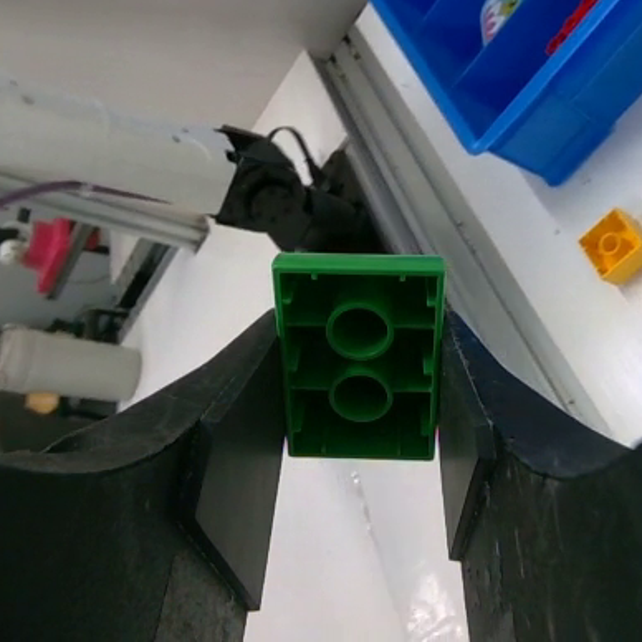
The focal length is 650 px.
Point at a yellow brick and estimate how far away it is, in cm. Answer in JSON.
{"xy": [618, 245], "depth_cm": 37.6}
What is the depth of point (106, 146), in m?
0.45
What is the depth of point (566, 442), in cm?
7.4
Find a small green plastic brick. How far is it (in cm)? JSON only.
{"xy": [361, 318], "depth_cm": 13.5}
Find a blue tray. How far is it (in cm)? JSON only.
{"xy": [515, 103], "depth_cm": 38.2}
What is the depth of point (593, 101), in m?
0.40
